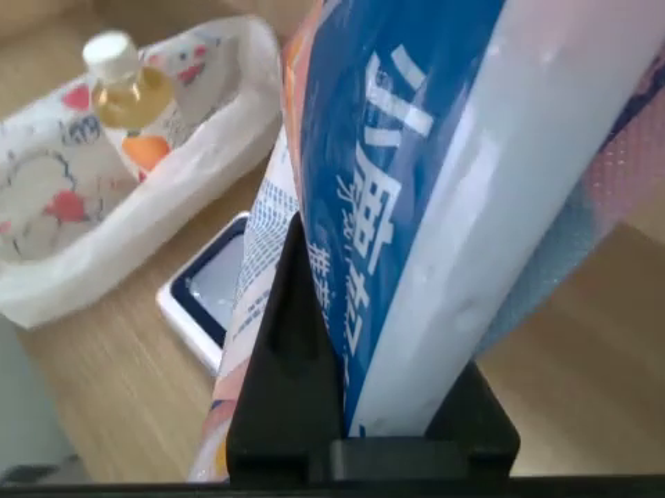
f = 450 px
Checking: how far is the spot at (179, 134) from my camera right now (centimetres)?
38.3 cm
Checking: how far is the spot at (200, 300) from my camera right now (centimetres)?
33.6 cm
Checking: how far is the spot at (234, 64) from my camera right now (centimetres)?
43.2 cm
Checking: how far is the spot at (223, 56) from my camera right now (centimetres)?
41.4 cm
